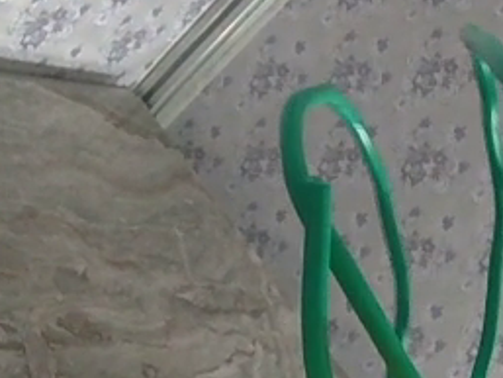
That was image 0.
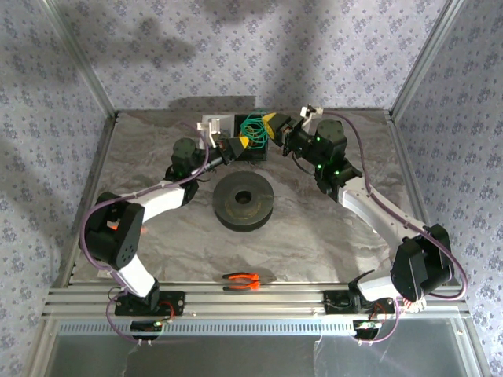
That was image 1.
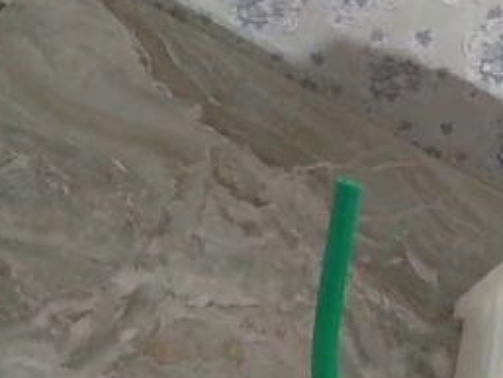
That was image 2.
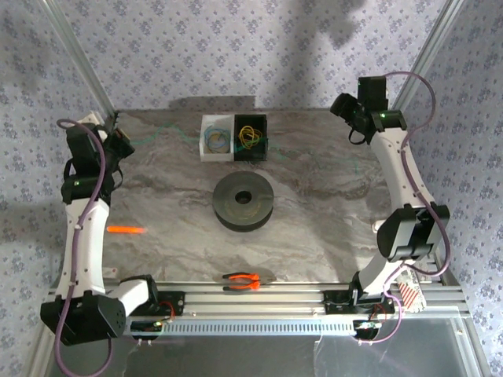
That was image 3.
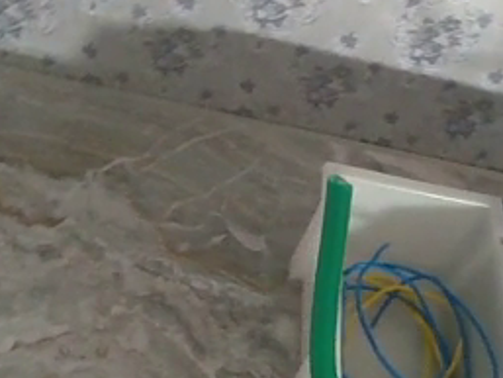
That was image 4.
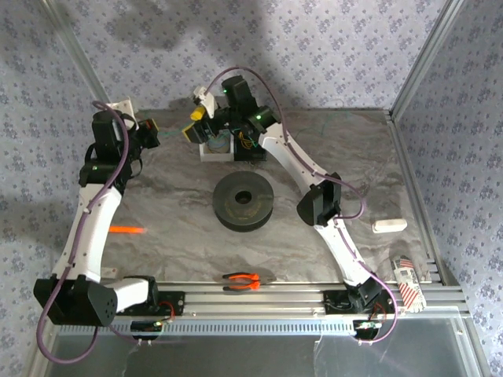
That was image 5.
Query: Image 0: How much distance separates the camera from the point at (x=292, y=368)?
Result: Roughly 62.9 centimeters.
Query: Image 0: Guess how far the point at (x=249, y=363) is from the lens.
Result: Roughly 59.1 centimeters.
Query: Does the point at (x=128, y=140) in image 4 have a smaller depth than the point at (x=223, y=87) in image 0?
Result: Yes.
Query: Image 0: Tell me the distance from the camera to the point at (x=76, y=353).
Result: Roughly 46.7 centimeters.
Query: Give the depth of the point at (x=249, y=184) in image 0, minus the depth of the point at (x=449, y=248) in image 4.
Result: 32.0 centimeters.
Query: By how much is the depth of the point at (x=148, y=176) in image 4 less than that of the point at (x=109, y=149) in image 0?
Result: 13.4 centimeters.
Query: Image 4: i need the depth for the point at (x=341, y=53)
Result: Roughly 55.0 centimeters.
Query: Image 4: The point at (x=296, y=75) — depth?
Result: Roughly 56.9 centimeters.
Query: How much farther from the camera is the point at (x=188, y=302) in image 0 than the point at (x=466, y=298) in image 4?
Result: 10.9 centimeters.
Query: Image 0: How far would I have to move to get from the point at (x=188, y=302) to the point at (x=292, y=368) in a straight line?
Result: Roughly 10.8 centimeters.
